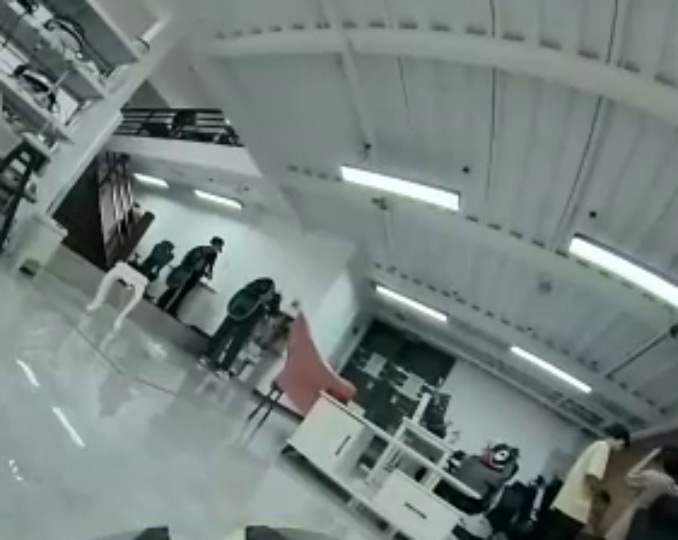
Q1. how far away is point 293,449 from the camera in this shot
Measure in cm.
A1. 202.7 cm

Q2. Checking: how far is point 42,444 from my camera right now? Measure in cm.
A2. 41.4 cm

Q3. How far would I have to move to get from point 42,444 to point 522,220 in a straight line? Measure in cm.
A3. 420.7 cm

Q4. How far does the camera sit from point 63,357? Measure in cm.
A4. 90.3 cm

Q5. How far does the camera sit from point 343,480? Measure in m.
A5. 1.780 m

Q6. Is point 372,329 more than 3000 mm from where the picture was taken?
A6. Yep

